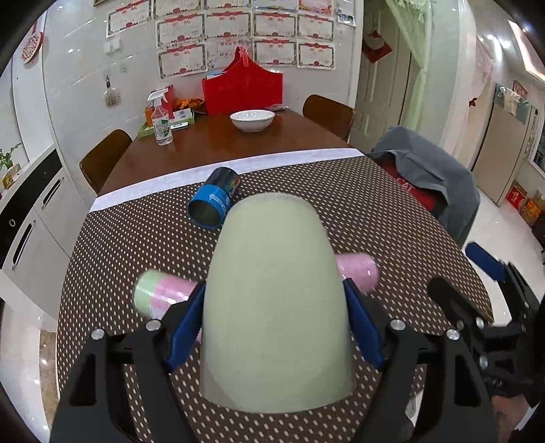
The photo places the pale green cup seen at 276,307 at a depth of three inches.
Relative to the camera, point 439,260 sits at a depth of twelve inches.
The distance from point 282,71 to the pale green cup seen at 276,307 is fifty-four inches.
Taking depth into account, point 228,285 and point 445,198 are twenty-eight inches apart.
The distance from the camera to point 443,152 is twenty-one inches.
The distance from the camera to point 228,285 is four inches.
